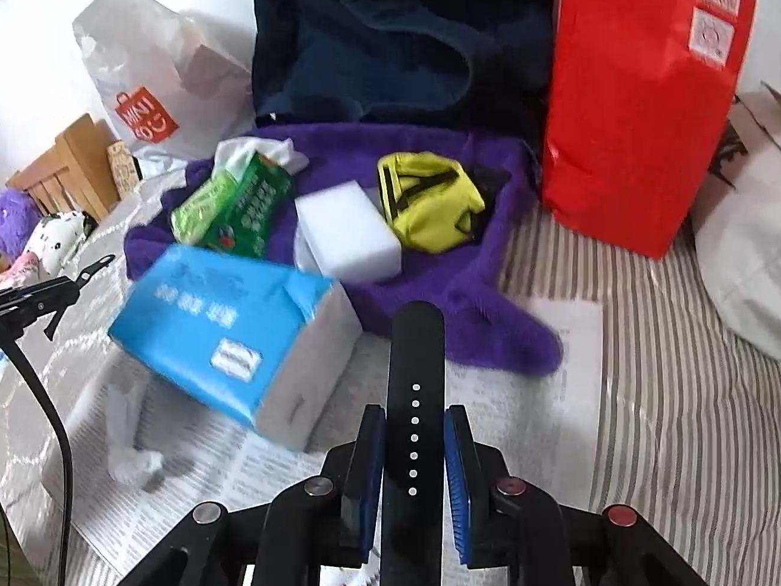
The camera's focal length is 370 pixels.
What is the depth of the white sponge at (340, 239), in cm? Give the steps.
Actual size ≈ 5.3 cm
Edges: (311, 255), (383, 218)
Size in the image = √((383 - 311)² + (255 - 218)²) = 81 px
Depth = focal length · actual size / size in the image = 370 · 5.3 / 81 = 24.2 cm
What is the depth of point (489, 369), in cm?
20.7
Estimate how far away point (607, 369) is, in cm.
19.9
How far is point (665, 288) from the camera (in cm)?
23.1
